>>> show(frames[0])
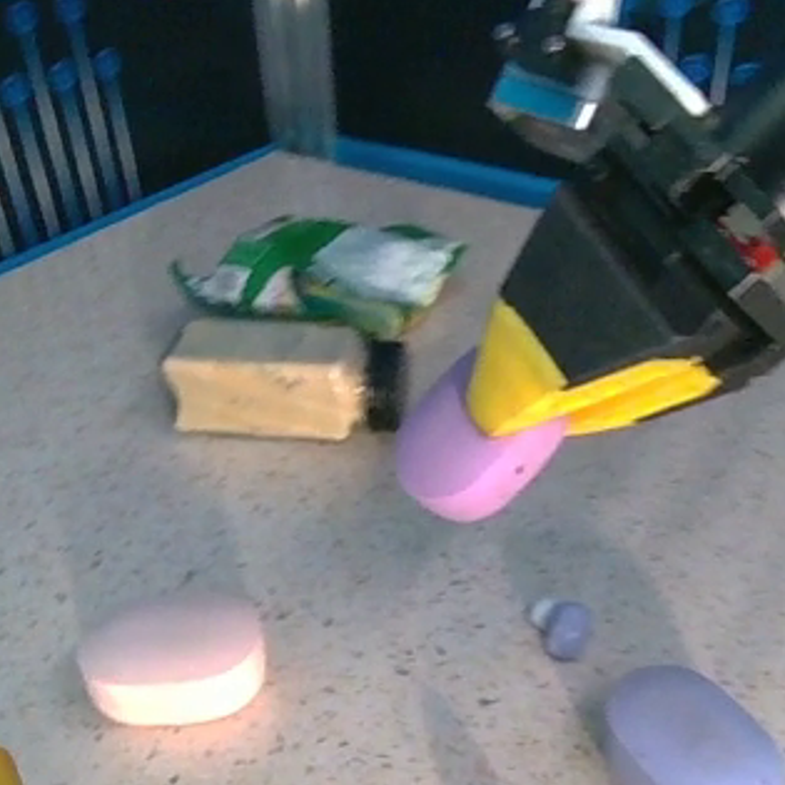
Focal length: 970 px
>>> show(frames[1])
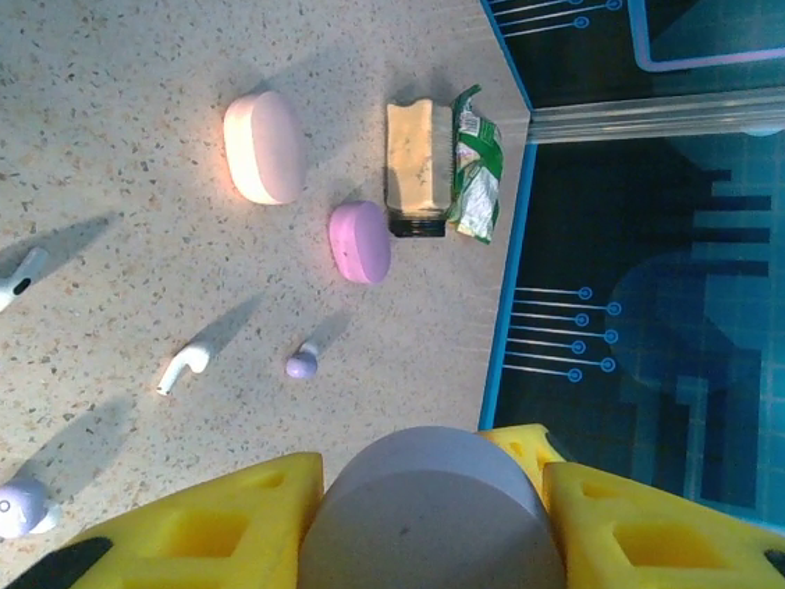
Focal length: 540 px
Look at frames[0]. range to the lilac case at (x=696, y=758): 27.9 cm
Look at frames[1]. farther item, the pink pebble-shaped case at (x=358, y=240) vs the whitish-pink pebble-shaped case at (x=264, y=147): The pink pebble-shaped case
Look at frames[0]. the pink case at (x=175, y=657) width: 5.6 cm
